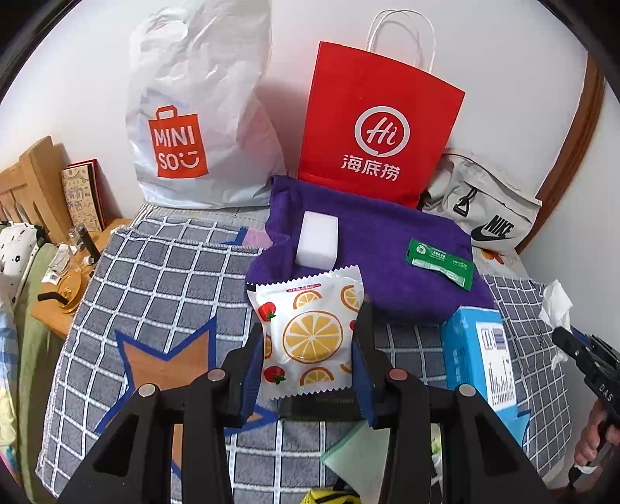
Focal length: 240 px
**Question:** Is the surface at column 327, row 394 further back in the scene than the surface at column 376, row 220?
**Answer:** Nope

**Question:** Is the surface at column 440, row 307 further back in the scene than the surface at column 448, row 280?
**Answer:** Nope

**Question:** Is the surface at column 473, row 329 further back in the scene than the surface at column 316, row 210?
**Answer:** Nope

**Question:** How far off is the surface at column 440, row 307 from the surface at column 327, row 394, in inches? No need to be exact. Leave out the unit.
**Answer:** 8

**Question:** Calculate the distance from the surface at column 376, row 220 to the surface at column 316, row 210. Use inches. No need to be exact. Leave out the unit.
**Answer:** 4

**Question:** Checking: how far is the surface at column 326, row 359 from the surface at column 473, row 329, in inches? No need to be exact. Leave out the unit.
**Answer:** 9

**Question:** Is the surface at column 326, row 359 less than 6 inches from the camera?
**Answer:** Yep

